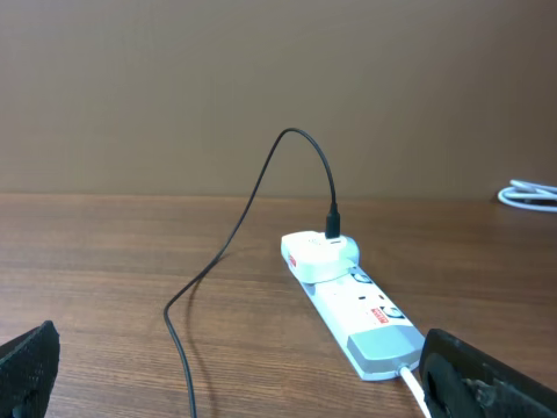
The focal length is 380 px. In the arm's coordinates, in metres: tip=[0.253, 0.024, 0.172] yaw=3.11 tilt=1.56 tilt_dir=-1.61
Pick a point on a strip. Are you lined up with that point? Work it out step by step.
Strip: pixel (354, 303)
Where the gripper would land if lowered straight down: below the picture
Offset right in the picture ≈ 0.098 m
Offset up in the picture ≈ 0.201 m
Picture right, in the arm's axes = (cos(yaw), sin(yaw)) = (cos(3.11), sin(3.11)) = (-1.000, 0.032)
Picture up, in the arm's axes = (-sin(yaw), cos(yaw)) = (-0.032, -1.000)
Move = offset right * picture right + offset up * picture up = 0.098 * (-1.000, 0.032) + 0.201 * (-0.032, -1.000) = (-0.104, -0.198) m
New position = tip + move = (0.253, 0.024) + (-0.104, -0.198) = (0.149, -0.174) m
Length of the move = sqrt((-0.104)^2 + (-0.198)^2) = 0.224 m
Lined up (within 0.02 m)? 0.224 >= 0.02, so no
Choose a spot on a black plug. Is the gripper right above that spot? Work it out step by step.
Black plug: pixel (333, 223)
Where the gripper would land if lowered straight down: below the picture
Offset right in the picture ≈ 0.090 m
Offset up in the picture ≈ 0.265 m
Picture right, in the arm's axes = (cos(yaw), sin(yaw)) = (cos(3.11), sin(3.11)) = (-1.000, 0.032)
Picture up, in the arm's axes = (-sin(yaw), cos(yaw)) = (-0.032, -1.000)
Move = offset right * picture right + offset up * picture up = 0.090 * (-1.000, 0.032) + 0.265 * (-0.032, -1.000) = (-0.098, -0.262) m
New position = tip + move = (0.253, 0.024) + (-0.098, -0.262) = (0.155, -0.238) m
Length of the move = sqrt((-0.098)^2 + (-0.262)^2) = 0.280 m
Lined up (within 0.02 m)? 0.280 >= 0.02, so no
